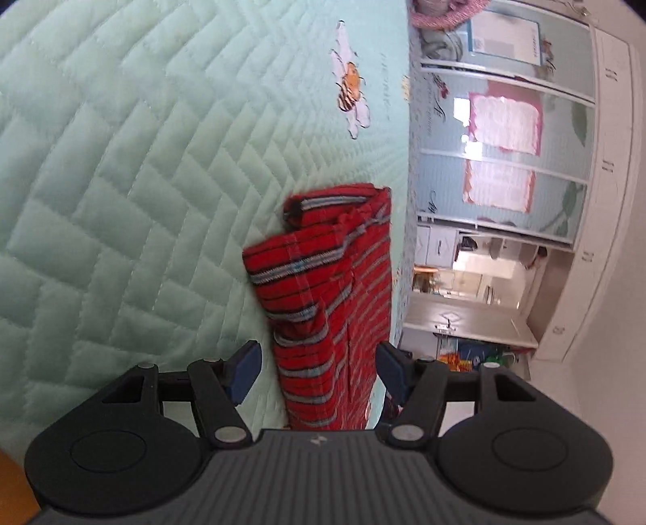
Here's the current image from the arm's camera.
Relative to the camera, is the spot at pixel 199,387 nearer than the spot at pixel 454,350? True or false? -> True
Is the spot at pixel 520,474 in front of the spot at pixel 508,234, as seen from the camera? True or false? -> True
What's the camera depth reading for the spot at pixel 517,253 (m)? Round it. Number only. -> 2.3
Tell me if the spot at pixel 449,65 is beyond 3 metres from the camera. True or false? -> False
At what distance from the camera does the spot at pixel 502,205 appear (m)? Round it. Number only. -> 2.0
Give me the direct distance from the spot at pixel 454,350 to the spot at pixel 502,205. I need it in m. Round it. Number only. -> 1.4
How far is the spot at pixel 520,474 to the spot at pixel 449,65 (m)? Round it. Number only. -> 2.4
